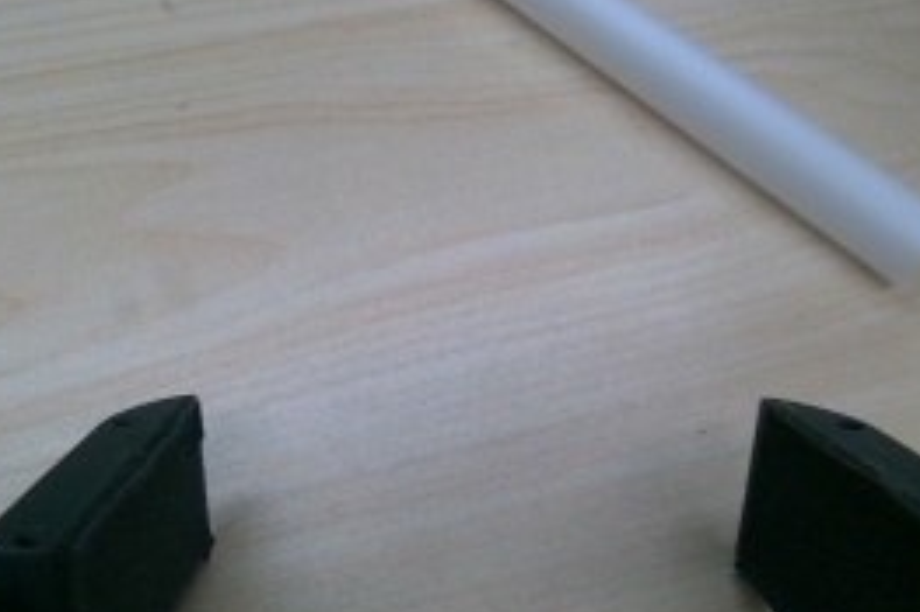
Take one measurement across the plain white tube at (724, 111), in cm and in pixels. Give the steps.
Real size ≈ 1.2 cm
Edge pixels: (703, 142), (745, 82)
Apparent size = √((745 - 703)² + (142 - 82)²) = 73 px
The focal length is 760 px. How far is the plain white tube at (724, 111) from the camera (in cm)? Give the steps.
Depth = focal length × real size / apparent size = 760 × 1.2 / 73 = 12.5 cm
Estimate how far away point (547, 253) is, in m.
0.126
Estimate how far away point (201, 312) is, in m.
0.120
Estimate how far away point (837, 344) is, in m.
0.119
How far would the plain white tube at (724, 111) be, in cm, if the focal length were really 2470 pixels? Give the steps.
Depth = focal length × real size / apparent size = 2470 × 1.2 / 73 = 40.6 cm
